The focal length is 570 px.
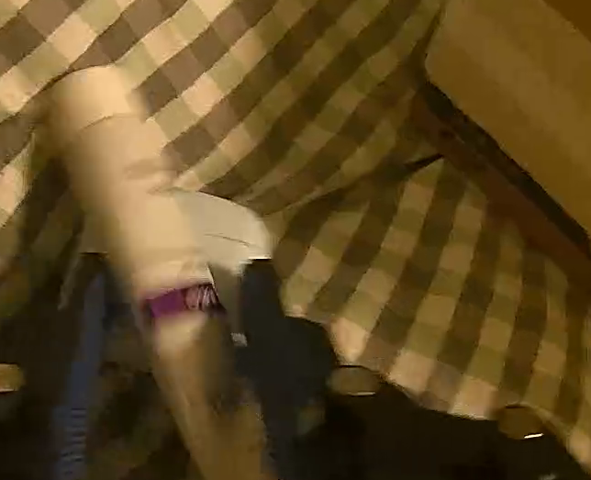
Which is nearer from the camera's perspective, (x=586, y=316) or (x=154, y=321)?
(x=154, y=321)

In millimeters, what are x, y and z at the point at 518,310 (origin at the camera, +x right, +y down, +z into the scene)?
(63, 22, 150)

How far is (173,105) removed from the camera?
15.4cm

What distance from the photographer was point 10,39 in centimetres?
12.0

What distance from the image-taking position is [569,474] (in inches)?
2.74

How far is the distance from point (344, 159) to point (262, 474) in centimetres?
10.3

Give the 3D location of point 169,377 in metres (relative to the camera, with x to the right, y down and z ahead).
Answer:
(-0.023, 0.026, 0.103)

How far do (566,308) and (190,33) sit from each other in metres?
0.14

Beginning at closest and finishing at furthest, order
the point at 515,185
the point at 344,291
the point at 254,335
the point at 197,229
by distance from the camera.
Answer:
the point at 254,335
the point at 197,229
the point at 344,291
the point at 515,185

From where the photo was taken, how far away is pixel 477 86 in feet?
0.53

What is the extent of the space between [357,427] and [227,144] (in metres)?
0.10

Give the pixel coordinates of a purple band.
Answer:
(182, 303)

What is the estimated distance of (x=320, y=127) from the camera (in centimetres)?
17.4

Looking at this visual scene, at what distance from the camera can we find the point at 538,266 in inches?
6.39

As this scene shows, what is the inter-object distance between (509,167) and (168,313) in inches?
4.53

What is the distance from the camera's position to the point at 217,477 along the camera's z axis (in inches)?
3.93

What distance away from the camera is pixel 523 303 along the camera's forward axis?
0.501 ft

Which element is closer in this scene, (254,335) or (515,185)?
(254,335)
